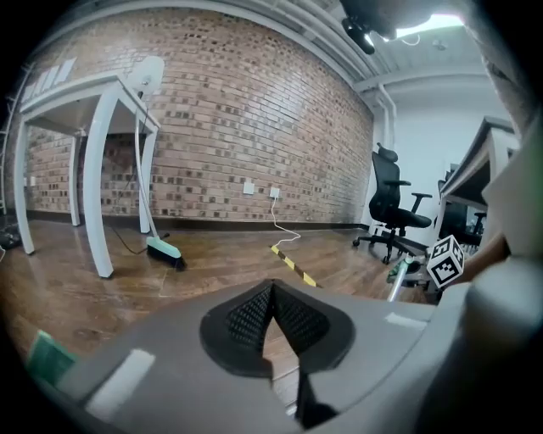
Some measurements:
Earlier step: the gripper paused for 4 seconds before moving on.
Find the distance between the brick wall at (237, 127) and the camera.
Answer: ~34.8 in.
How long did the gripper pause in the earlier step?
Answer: 4 seconds
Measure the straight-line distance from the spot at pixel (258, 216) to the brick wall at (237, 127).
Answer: ~30.7 in.
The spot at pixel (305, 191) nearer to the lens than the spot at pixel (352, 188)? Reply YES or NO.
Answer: YES.
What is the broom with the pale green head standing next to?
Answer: It is next to the white table on the left.
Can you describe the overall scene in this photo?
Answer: A wide-angle view shows a room with a wooden floor, a brick wall and a pale wall. A white table and a broom are on the left, and a black office chair and a desk are on the right. Dark gripper fingers are in the foreground, and a cube with black-and-white marker patterns is on the right.
